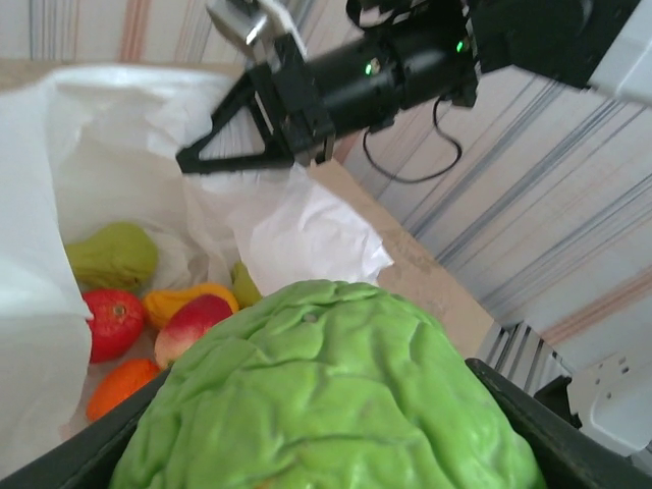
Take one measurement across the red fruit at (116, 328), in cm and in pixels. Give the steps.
Physical size ≈ 5.3 cm
Endpoints: (112, 289), (120, 355)
Apparent size = √((120 - 112)² + (355 - 289)²) = 66 px
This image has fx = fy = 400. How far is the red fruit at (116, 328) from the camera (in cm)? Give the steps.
Depth = focal length × physical size / apparent size = 400 × 5.3 / 66 = 32.1 cm
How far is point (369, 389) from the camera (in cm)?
6.5
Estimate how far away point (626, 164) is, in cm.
56.8
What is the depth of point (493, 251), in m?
0.710
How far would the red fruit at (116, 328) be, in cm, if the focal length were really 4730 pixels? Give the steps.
Depth = focal length × physical size / apparent size = 4730 × 5.3 / 66 = 379.8 cm
